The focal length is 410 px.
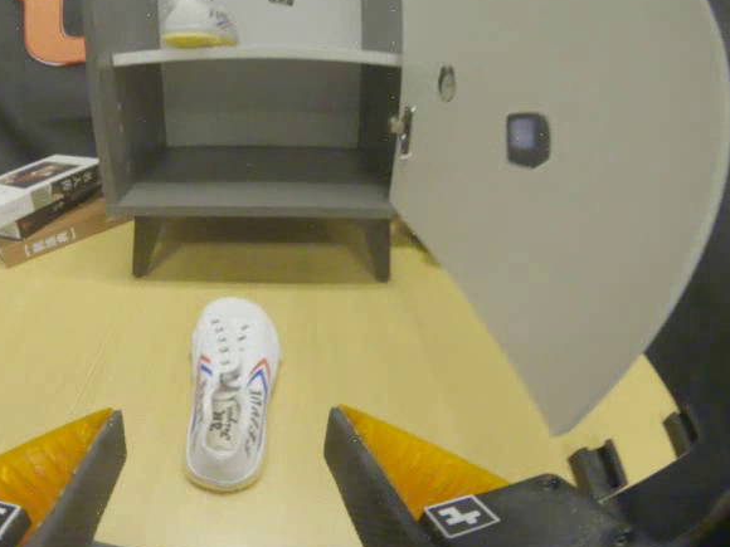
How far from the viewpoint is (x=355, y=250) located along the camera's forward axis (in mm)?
646

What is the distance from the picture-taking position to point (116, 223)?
605 millimetres

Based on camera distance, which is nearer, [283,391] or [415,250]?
[283,391]

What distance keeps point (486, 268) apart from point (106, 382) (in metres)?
0.366

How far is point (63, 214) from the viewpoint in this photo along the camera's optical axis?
20.60 inches

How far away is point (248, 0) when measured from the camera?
0.506 meters

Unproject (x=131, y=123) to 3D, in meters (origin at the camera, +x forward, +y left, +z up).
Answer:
(0.430, 0.290, 0.230)

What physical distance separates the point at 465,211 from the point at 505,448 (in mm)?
251

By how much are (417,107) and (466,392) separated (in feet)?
1.122

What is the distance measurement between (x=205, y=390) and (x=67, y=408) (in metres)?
0.144

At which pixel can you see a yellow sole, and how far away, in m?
[194, 40], 0.342 m

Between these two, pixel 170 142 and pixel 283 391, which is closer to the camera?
pixel 283 391

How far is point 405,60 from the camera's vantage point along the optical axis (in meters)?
0.413

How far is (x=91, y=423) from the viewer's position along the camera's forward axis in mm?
110

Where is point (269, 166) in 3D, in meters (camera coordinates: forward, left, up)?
(0.576, 0.135, 0.184)

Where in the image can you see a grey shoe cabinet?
(244, 199)

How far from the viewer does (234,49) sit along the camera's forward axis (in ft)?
1.200

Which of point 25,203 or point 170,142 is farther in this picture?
point 170,142

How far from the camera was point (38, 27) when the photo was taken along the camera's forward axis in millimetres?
522
